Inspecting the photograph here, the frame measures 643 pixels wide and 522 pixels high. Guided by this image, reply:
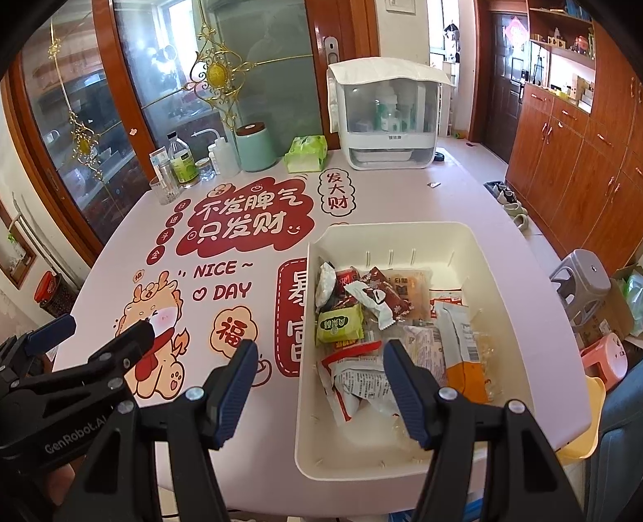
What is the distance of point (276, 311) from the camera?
376 mm

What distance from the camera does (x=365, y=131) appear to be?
0.552m

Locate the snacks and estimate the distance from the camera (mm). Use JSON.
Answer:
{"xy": [373, 324], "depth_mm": 297}

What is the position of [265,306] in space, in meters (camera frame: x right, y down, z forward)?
(-0.089, 0.070, 0.384)

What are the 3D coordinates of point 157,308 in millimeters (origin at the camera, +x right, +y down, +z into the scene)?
(-314, 87, 401)

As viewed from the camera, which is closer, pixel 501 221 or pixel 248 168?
pixel 501 221

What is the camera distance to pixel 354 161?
623 millimetres

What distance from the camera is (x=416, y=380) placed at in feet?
0.274

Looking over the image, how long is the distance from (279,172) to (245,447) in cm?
66.3

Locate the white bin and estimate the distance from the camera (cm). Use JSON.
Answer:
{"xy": [402, 236], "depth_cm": 36.3}

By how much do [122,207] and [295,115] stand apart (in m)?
1.546

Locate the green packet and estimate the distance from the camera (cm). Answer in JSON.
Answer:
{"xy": [340, 326], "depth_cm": 29.0}

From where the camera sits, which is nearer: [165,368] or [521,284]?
[165,368]

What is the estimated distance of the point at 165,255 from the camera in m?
0.505

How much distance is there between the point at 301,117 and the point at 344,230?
1.824ft

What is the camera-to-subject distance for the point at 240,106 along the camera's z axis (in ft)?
2.169

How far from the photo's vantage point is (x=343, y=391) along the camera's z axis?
0.766 ft

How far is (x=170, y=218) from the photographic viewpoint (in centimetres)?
61.4

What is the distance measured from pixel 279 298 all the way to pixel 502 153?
10.274 ft

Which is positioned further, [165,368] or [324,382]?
[165,368]
